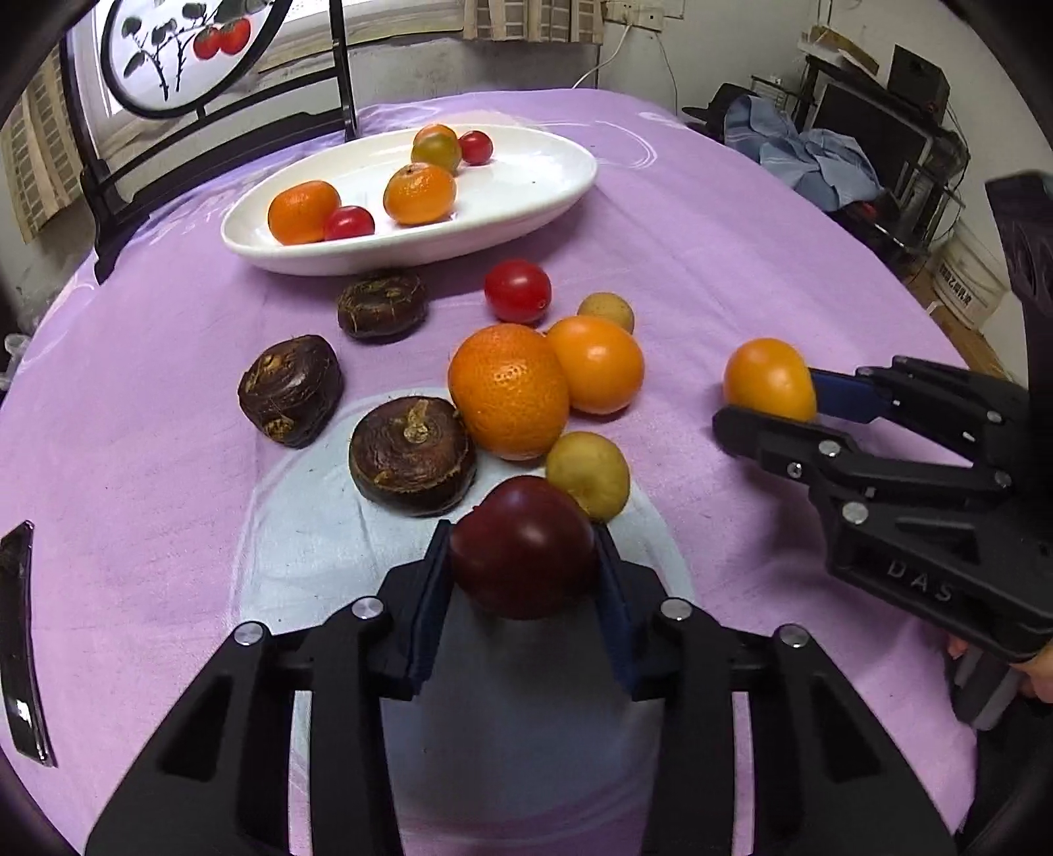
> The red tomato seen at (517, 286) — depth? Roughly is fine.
6 inches.
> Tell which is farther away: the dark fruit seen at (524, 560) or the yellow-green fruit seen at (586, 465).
The yellow-green fruit.
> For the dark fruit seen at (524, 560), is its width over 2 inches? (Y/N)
N.
